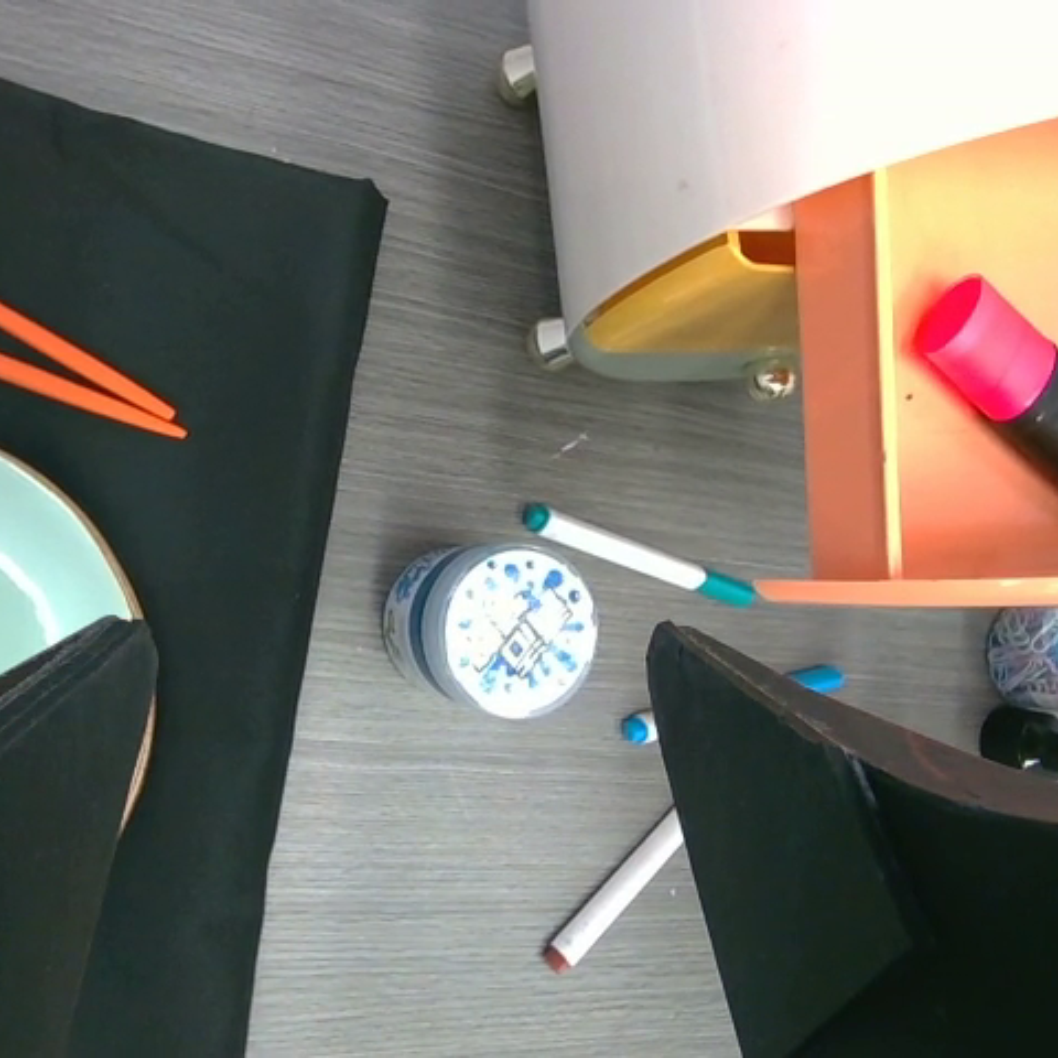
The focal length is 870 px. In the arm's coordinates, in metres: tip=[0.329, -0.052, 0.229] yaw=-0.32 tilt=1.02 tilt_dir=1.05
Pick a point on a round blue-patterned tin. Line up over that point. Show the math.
Round blue-patterned tin: at (492, 622)
Where the gripper would land: (246, 633)
Gap right in the image ≈ 0.079 m
Gap up in the image ≈ 0.004 m
Image right, in the arm's axes = (cos(yaw), sin(yaw)) = (cos(-0.32), sin(-0.32)) = (0.949, -0.315)
Image up, in the arm's axes = (-sin(yaw), cos(yaw)) = (0.315, 0.949)
Move = gap right × image right + gap up × image up = 0.079 × (0.949, -0.315) + 0.004 × (0.315, 0.949) = (0.076, -0.021) m
Target = tip + move = (0.329, -0.052) + (0.076, -0.021) = (0.405, -0.073) m
Length of the move = √(0.076² + (-0.021)²) = 0.079 m
Lined up before the move (within 0.02 m)? 0.079 ≥ 0.02, so no
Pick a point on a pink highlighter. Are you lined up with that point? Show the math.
Pink highlighter: at (1006, 369)
Where the gripper would land: (246, 633)
Gap right in the image ≈ 0.175 m
Gap up in the image ≈ 0.071 m
Image right, in the arm's axes = (cos(yaw), sin(yaw)) = (cos(-0.32), sin(-0.32)) = (0.949, -0.315)
Image up, in the arm's axes = (-sin(yaw), cos(yaw)) = (0.315, 0.949)
Move = gap right × image right + gap up × image up = 0.175 × (0.949, -0.315) + 0.071 × (0.315, 0.949) = (0.188, 0.012) m
Target = tip + move = (0.329, -0.052) + (0.188, 0.012) = (0.517, -0.040) m
Length of the move = √(0.188² + 0.012²) = 0.188 m
Lined up (within 0.02 m)? 0.188 ≥ 0.02, so no
